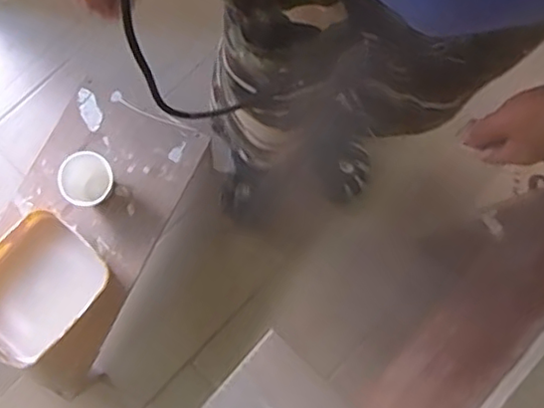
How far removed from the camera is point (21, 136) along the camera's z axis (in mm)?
1222

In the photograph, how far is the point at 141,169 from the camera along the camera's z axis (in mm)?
978

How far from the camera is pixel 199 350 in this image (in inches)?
47.29

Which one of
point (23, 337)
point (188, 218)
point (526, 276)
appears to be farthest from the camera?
point (188, 218)

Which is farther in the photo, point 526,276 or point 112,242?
point 112,242

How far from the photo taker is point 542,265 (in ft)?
1.932

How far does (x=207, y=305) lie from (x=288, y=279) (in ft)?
0.532

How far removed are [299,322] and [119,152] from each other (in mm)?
478

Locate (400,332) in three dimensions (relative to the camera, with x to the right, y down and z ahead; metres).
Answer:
(0.226, 0.227, 1.181)

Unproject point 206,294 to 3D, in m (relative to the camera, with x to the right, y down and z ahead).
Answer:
(-0.128, 0.168, 1.211)

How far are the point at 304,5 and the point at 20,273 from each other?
61.6cm

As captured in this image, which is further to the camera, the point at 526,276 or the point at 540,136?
the point at 526,276

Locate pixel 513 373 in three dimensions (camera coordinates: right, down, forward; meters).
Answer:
(0.170, 0.118, 0.476)

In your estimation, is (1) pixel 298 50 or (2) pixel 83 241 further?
(2) pixel 83 241

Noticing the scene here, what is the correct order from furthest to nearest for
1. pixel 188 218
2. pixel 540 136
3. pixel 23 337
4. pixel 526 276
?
pixel 188 218, pixel 23 337, pixel 526 276, pixel 540 136

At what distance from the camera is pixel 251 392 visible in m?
0.431

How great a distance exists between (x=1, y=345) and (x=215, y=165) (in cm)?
49.6

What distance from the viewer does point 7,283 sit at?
2.988 ft

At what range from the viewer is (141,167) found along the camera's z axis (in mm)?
978

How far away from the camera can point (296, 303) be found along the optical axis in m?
1.218

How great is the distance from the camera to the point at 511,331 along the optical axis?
53.4 centimetres

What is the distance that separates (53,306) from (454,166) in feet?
2.533

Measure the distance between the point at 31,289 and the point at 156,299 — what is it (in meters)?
0.317
